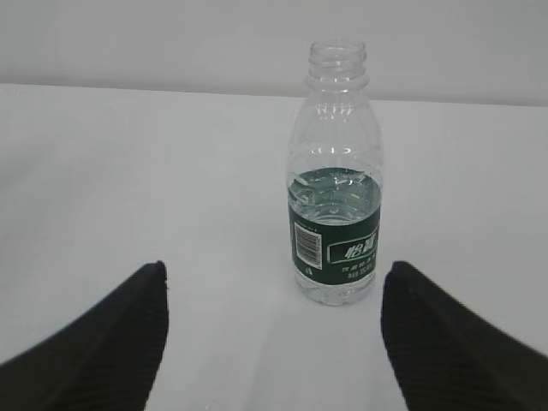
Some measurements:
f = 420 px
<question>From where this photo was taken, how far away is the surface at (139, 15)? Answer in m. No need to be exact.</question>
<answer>0.58</answer>
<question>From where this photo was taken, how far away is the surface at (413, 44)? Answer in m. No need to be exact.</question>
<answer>0.52</answer>
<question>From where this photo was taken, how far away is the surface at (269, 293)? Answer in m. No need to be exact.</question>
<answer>0.31</answer>
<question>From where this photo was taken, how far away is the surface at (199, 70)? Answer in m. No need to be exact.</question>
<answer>0.61</answer>
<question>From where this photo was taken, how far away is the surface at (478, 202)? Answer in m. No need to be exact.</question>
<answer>0.37</answer>
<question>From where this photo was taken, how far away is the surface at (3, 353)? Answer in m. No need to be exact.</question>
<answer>0.28</answer>
